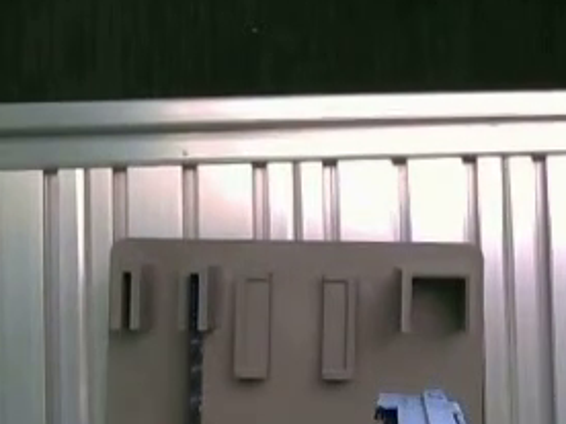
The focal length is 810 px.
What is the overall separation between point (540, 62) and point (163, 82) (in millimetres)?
590

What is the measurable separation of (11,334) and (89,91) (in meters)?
0.893

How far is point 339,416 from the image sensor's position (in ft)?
1.444

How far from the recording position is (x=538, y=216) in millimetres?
447

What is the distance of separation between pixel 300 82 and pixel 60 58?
376 mm

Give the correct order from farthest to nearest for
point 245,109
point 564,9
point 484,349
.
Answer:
point 564,9 → point 245,109 → point 484,349

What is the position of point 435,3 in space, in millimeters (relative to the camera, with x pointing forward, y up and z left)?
(1264, 328, -241)

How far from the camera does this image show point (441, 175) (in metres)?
0.454

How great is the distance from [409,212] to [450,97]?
69 millimetres

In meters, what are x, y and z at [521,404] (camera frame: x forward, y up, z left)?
(0.440, -0.108, -0.134)

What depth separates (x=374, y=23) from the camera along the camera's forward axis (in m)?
1.273

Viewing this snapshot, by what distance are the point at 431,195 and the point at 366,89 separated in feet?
2.746

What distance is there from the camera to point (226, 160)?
46.8cm

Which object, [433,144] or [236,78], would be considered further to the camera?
[236,78]

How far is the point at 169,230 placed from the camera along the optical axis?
46.8 centimetres

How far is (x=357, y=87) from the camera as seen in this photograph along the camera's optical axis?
1270 millimetres

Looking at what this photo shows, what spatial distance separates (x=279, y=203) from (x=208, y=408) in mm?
120

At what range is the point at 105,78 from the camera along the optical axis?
1.314 m

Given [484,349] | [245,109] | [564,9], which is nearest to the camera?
[484,349]

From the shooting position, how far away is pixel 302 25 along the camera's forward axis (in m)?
1.286

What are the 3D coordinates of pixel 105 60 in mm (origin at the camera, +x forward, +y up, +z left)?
(1316, 235, 271)

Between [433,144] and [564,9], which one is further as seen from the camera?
[564,9]

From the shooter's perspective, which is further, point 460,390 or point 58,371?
point 58,371
